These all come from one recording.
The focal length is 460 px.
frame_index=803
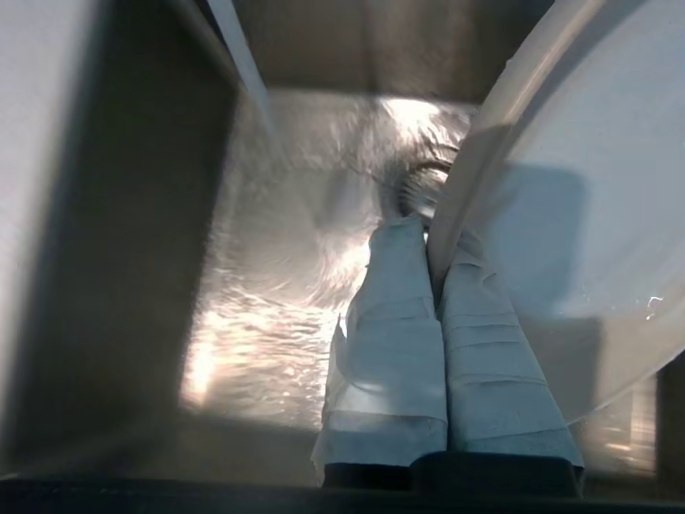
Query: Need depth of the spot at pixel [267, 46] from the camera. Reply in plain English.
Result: The estimated depth of the spot at pixel [267, 46] from the camera is 468 millimetres.
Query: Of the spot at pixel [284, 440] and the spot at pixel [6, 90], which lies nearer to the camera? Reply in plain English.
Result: Of the two, the spot at pixel [284, 440] and the spot at pixel [6, 90], the one nearest the camera is the spot at pixel [6, 90].
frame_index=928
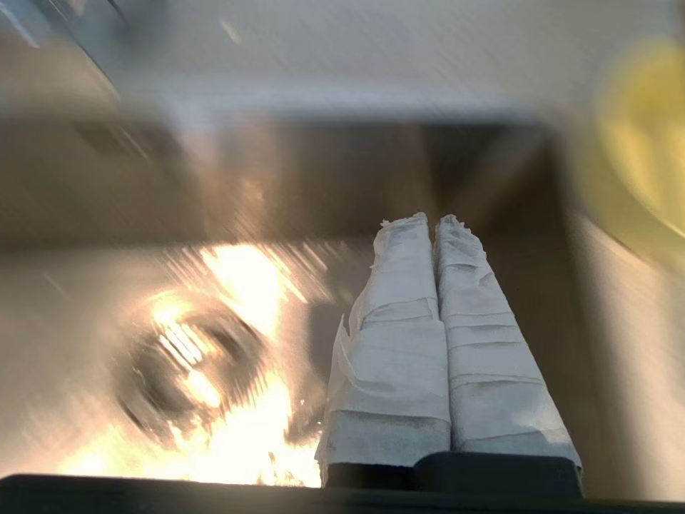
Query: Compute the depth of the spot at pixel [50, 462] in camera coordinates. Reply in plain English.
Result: From the lens, the spot at pixel [50, 462] is about 385 millimetres away.
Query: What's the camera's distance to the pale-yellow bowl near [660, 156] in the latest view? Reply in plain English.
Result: From where the picture was taken, the pale-yellow bowl near [660, 156] in the latest view is about 241 millimetres away.
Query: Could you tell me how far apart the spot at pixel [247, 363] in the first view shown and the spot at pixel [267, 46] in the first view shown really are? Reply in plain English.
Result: The spot at pixel [247, 363] in the first view shown and the spot at pixel [267, 46] in the first view shown sit about 322 millimetres from each other.
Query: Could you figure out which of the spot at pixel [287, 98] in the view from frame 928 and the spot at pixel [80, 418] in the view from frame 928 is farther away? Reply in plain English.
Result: From the camera's viewpoint, the farther of the spot at pixel [287, 98] in the view from frame 928 and the spot at pixel [80, 418] in the view from frame 928 is the spot at pixel [80, 418] in the view from frame 928.
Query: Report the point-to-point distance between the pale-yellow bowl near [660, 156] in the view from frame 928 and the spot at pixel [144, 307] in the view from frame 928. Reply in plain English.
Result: The estimated distance from the spot at pixel [144, 307] in the view from frame 928 to the pale-yellow bowl near [660, 156] in the view from frame 928 is 413 millimetres.
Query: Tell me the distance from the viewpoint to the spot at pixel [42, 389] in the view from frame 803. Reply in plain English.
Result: Looking through the camera, the spot at pixel [42, 389] in the view from frame 803 is about 339 millimetres away.
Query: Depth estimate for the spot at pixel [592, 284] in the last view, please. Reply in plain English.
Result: The camera depth at the spot at pixel [592, 284] in the last view is 255 millimetres.
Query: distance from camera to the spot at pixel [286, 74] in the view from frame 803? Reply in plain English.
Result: Seen from the camera, the spot at pixel [286, 74] in the view from frame 803 lies at a depth of 506 millimetres.
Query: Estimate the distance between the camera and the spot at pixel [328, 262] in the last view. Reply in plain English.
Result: The range from the camera to the spot at pixel [328, 262] in the last view is 450 millimetres.
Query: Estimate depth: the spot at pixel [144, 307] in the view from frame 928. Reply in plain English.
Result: The distance between the camera and the spot at pixel [144, 307] in the view from frame 928 comes out to 428 millimetres.
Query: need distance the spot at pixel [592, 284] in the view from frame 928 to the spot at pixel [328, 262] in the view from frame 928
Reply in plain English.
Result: The actual distance between the spot at pixel [592, 284] in the view from frame 928 and the spot at pixel [328, 262] in the view from frame 928 is close to 252 millimetres.
